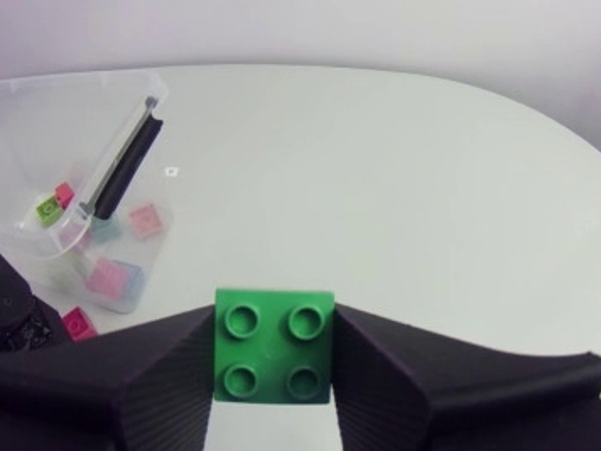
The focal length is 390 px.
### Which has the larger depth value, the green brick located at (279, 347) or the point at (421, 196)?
point at (421, 196)

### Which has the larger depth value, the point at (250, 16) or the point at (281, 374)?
point at (250, 16)

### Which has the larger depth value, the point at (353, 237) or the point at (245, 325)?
point at (353, 237)

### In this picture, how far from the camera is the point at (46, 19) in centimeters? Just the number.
54.2

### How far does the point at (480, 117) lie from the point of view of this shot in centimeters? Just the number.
54.1

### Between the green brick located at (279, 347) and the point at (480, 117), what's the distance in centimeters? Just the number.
56.9

